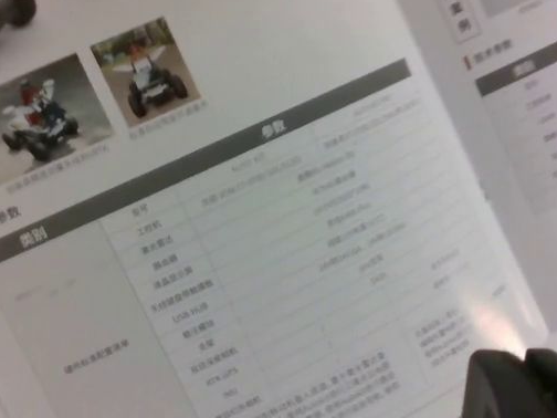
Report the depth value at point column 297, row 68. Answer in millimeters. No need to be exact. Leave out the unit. 256
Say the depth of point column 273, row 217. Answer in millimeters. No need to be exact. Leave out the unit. 250
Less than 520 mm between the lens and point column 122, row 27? Yes
